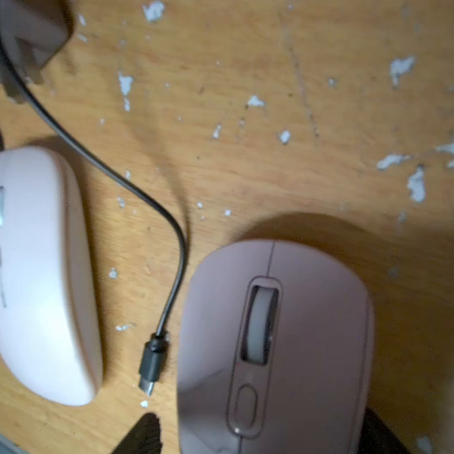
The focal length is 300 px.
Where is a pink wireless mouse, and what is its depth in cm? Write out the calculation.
Pixel: (274, 343)
Opposite edges: (177, 381), (369, 384)
Span in pixels = sqrt((369 - 177)^2 + (384 - 381)^2) = 192 px
Real span ≈ 5.3 cm
Distance = focal length * real span / span in pixels = 300 * 5.3 / 192 = 8.3 cm
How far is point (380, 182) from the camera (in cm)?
8.8
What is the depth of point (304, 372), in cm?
7.6
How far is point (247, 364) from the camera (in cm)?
7.9
